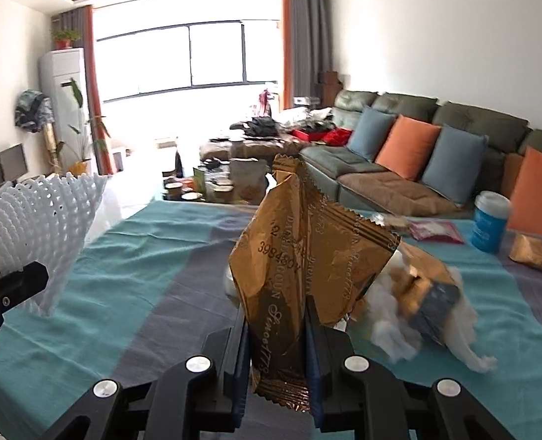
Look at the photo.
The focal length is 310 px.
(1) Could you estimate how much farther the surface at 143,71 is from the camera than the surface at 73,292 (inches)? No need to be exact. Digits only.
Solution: 163
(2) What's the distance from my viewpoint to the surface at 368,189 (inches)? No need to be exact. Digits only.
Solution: 61
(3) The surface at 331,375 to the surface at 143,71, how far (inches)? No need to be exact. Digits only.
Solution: 218
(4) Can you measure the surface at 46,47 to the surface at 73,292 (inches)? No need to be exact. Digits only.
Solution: 159
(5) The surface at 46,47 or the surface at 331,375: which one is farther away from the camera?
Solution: surface at 46,47
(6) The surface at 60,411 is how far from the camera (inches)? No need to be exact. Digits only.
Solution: 6
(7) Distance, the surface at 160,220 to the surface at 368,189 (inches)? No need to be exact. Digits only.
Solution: 50
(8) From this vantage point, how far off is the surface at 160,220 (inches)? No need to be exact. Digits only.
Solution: 19
